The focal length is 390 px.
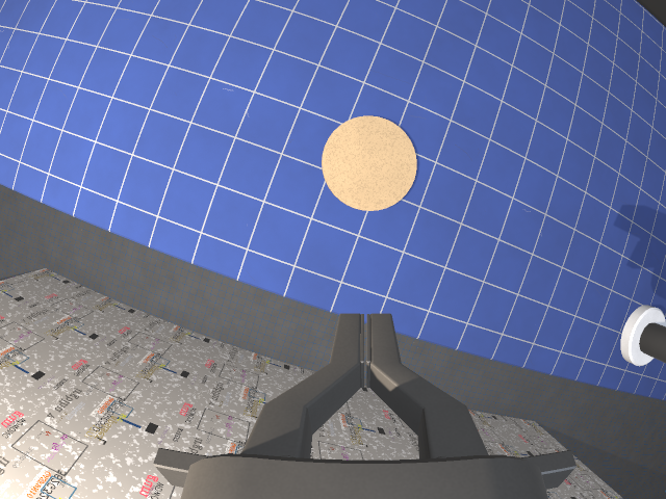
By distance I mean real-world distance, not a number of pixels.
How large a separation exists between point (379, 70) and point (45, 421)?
69.0 centimetres

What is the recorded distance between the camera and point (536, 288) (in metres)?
0.417

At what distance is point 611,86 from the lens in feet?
1.314

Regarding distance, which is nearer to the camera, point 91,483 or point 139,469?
point 91,483

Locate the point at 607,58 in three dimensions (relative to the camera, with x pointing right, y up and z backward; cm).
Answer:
(36.4, 26.1, -39.6)

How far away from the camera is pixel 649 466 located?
1.386 meters

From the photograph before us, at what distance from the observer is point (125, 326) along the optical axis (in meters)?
0.937

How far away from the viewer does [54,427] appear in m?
0.471

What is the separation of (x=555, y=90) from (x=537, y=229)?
0.567 ft

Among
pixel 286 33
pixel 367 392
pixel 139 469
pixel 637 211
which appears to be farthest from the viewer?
pixel 367 392

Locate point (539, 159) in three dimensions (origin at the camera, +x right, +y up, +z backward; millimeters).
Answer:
(236, 104, -401)

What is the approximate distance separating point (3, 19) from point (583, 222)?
31.09 inches

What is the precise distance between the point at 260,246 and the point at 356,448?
0.599 m

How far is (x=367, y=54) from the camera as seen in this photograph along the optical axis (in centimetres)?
37.3

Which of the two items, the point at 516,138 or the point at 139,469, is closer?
the point at 516,138

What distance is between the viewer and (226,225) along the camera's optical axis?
1.244 ft

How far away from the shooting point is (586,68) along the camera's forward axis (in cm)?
39.5
